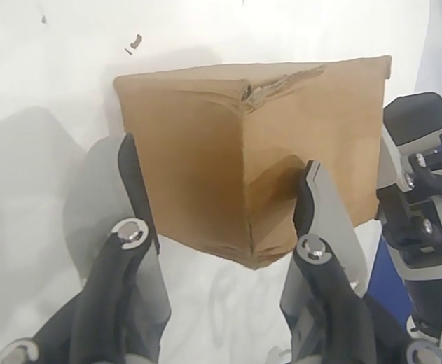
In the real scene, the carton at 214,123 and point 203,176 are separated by 2.2 centimetres, point to point.
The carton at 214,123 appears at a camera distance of 11.5 centimetres.
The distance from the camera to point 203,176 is 12.6 centimetres.
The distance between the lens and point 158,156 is 14.0 centimetres.
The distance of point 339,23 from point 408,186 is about 22.6 centimetres.
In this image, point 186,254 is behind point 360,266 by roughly 12.3 centimetres.
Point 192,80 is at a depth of 12.1 centimetres.
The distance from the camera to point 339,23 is 32.2 centimetres.
